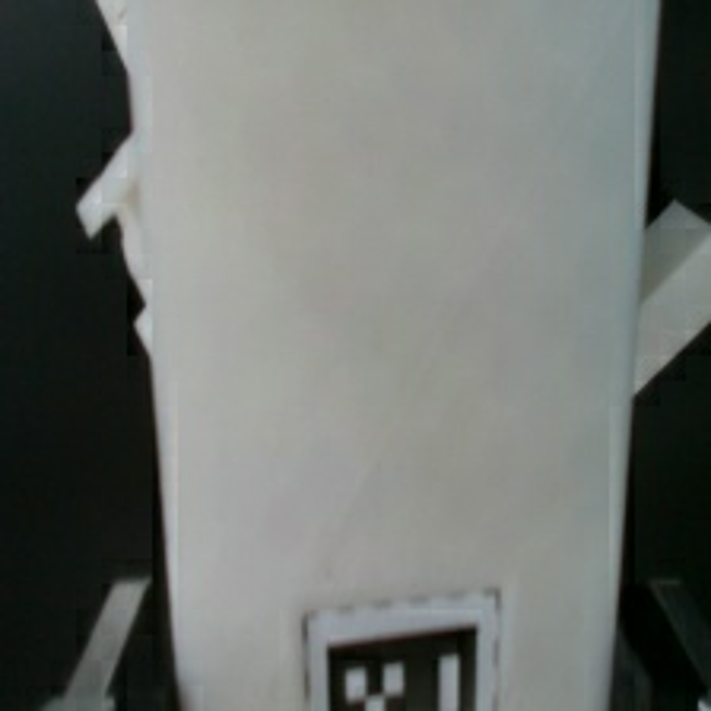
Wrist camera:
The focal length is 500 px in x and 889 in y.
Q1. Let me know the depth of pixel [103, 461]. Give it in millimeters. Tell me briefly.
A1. 254mm.

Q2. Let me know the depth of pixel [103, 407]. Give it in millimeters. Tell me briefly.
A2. 248mm.

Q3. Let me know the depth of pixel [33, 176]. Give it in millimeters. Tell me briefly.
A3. 225mm.

